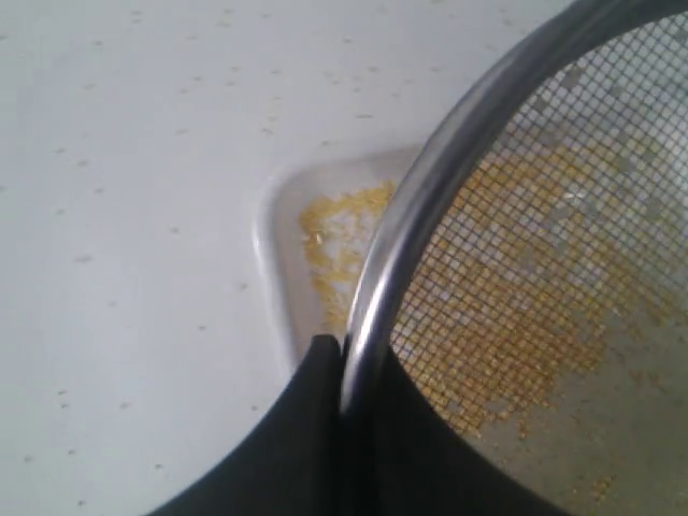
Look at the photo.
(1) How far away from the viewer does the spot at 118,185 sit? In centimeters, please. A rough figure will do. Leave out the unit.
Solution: 21
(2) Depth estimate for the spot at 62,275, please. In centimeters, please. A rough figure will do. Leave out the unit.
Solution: 20
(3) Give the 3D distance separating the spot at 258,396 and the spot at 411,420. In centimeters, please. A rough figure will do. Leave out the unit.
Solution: 14
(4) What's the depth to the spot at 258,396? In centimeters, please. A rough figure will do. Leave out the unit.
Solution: 21
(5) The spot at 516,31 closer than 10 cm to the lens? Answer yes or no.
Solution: no
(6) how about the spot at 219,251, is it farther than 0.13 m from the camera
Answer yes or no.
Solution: yes
